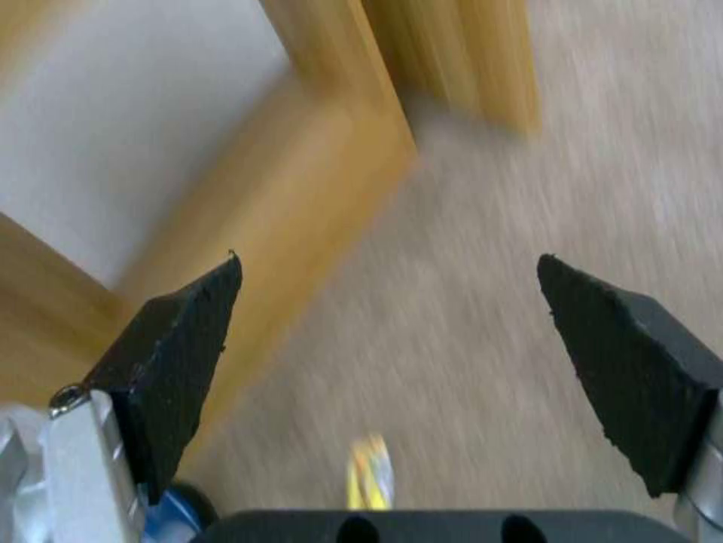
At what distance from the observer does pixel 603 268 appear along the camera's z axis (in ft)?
1.13

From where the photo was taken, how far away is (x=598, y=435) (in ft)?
0.97

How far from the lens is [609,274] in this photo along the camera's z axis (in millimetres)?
339

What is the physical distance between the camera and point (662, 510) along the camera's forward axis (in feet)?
0.89

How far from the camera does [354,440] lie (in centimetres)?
40.6
